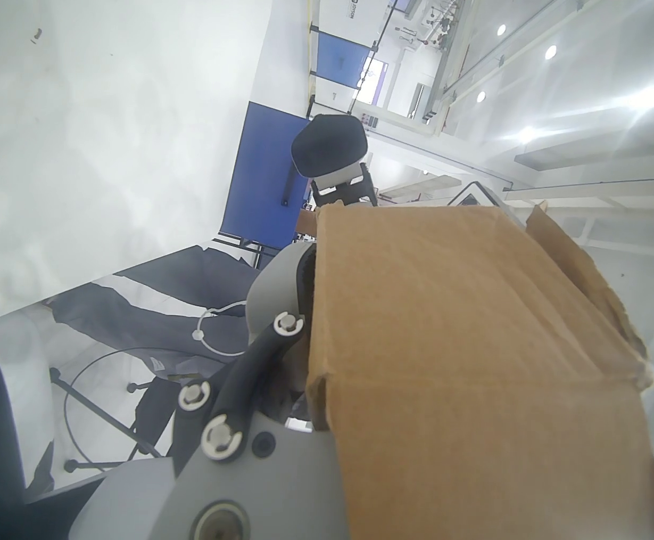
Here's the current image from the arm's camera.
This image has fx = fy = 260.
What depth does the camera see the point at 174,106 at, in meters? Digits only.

0.332

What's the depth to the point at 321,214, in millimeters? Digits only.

108

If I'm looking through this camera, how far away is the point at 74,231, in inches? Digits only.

9.1

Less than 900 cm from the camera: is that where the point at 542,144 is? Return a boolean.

True

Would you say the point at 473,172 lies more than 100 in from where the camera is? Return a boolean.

True

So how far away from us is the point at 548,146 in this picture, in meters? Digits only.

4.136

